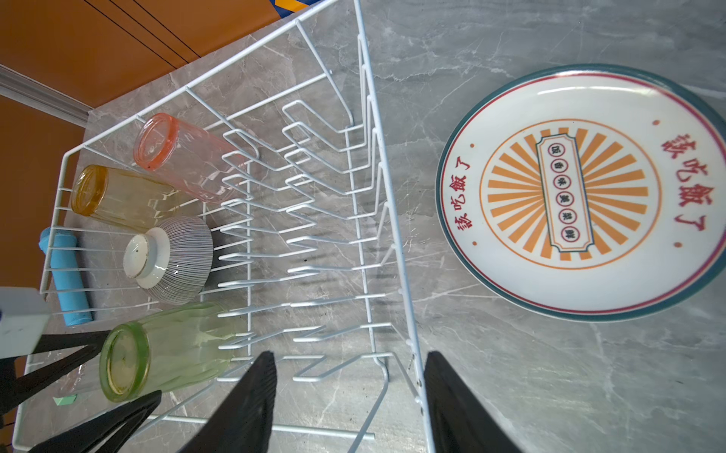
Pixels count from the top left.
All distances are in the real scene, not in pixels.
A straight line from pixel column 575, row 171 to pixel column 521, row 362 would be 15.1 centimetres long.
A straight line from pixel column 596, row 274 to pixel column 230, row 279 would be 38.2 centimetres long.
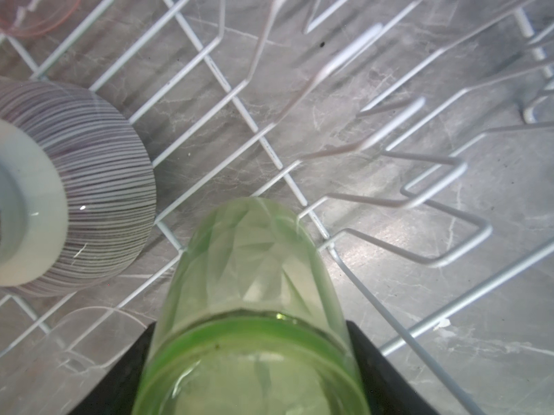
A straight line from pixel column 419, row 207 to pixel column 464, row 337 would be 10.7 centimetres long.
A straight line from pixel column 1, row 249 to pixel column 46, row 188 would be 2.6 centimetres long.
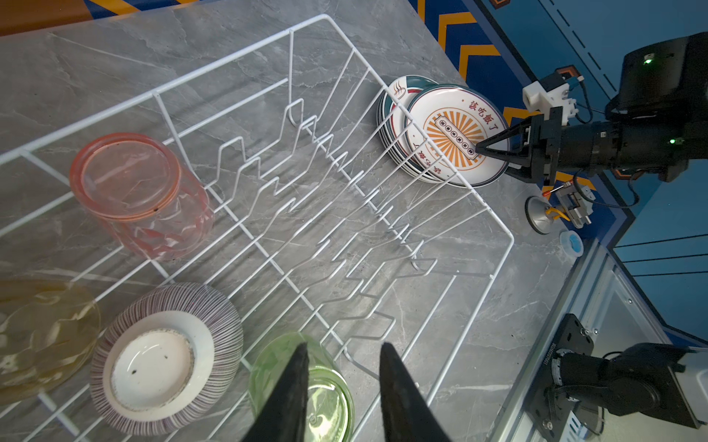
A straight line from pixel column 210, row 260 to pixel column 167, row 320 would be 9.2 centimetres long.
A straight line from pixel column 252, row 151 to pixel column 148, row 239 would be 17.0 centimetres long.
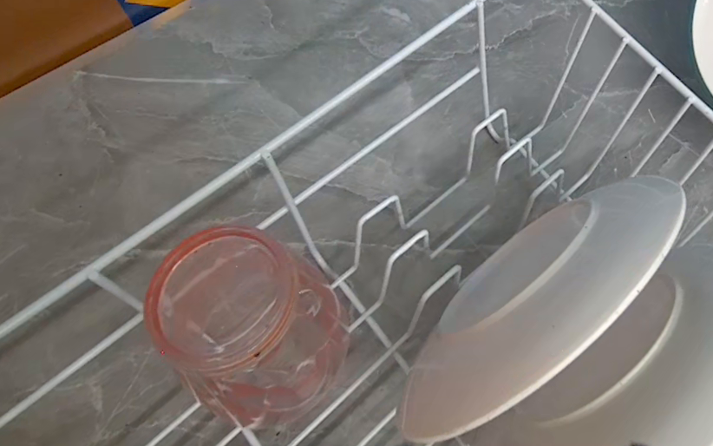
A straight line from pixel column 45, row 154 to pixel column 570, row 285 would be 36.9 centimetres long.
A straight line from pixel column 40, row 368 to pixel column 588, row 268 would be 32.3 centimetres long.
